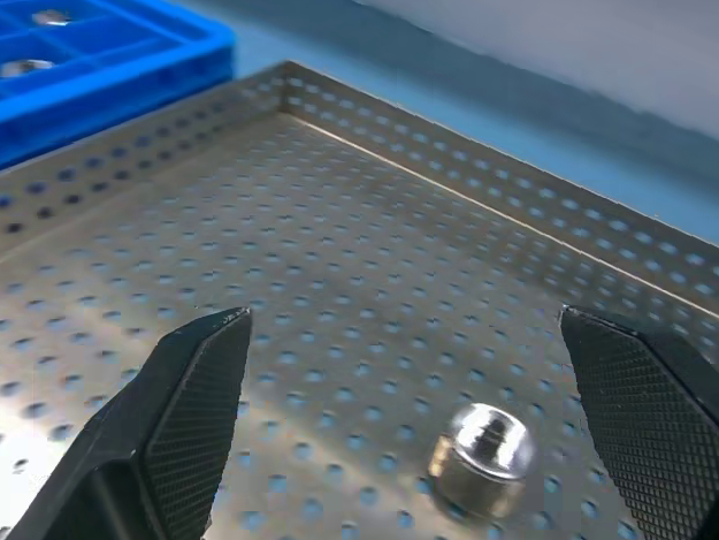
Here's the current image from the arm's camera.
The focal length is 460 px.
I want to know how far point <262, 501> is from the camera. Report lengths in inches. No need to be exact. Answer: 7
How much farther away does point <253, 230> sit than point <599, 340>? Report lengths in inches. No need to be exact. Answer: 7
Which one is farther, camera-wise: the roller near <481, 448> or point <697, 464>? Answer: roller near <481, 448>
What's the distance from my viewpoint to point <533, 525>? Report lengths in inches. No need to be exact. Answer: 7
Measure the straight-line distance from point <423, 337> to the roller near <481, 448>. Report lengths in inches. No need to be exact. Answer: 3
How far is point <423, 337> from where the picture was taken? Report lengths in inches. No need to be exact. Answer: 10
